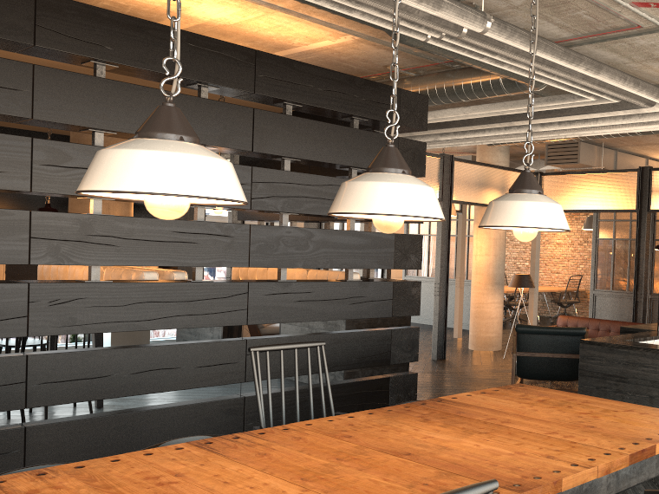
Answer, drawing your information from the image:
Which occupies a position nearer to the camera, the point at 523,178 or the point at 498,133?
the point at 523,178

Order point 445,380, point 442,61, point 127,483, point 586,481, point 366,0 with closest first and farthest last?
point 586,481 → point 127,483 → point 366,0 → point 442,61 → point 445,380

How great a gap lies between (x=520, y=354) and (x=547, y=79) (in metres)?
2.76

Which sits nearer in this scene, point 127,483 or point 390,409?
point 127,483

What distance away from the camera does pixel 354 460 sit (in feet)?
7.70

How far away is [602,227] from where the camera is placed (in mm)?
11016

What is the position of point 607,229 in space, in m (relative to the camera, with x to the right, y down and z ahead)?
(4.29, -0.32, 10.93)

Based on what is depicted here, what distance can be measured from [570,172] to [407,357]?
5.48 meters

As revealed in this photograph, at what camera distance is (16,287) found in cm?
456

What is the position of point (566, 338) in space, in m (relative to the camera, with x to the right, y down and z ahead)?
(2.16, 0.86, 6.55)

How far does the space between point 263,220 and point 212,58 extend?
263 centimetres

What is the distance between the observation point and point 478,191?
33.2 feet

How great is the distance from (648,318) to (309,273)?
20.1ft

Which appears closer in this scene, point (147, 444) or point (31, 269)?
point (147, 444)

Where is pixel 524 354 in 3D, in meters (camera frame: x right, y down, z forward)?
(1.77, 1.01, 6.67)

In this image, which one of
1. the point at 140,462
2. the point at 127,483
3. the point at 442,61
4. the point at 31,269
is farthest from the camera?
the point at 31,269

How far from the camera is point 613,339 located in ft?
17.1

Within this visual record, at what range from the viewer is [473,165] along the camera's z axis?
10048 millimetres

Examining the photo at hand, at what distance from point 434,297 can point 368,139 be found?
14.2ft

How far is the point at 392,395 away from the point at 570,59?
9.94ft

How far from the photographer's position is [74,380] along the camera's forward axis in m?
4.73

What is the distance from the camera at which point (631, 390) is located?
4791 millimetres

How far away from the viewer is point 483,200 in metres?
10.2
